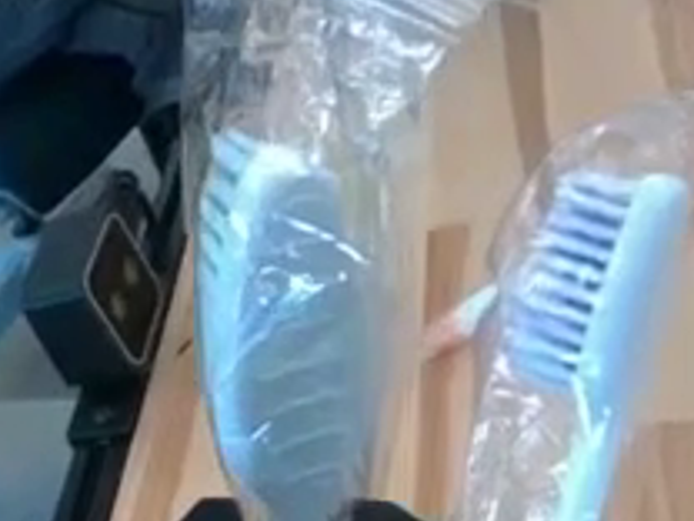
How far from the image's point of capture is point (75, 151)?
1.314 meters

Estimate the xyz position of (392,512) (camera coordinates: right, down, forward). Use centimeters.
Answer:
(0.4, 2.3, 10.1)

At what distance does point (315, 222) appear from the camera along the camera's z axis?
0.095 metres

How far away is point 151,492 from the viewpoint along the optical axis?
34.1 cm

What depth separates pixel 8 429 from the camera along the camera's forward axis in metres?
0.736

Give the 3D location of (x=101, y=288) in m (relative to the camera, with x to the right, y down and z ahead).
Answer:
(-0.083, 0.010, 0.358)

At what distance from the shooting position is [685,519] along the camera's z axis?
11.50 inches

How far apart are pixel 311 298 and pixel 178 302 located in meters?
0.320

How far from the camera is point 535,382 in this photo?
147 mm

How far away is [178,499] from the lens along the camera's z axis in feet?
1.103

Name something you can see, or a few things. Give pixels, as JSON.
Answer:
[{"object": "clear wrapper", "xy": [275, 325]}]

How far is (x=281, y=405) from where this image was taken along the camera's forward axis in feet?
0.319
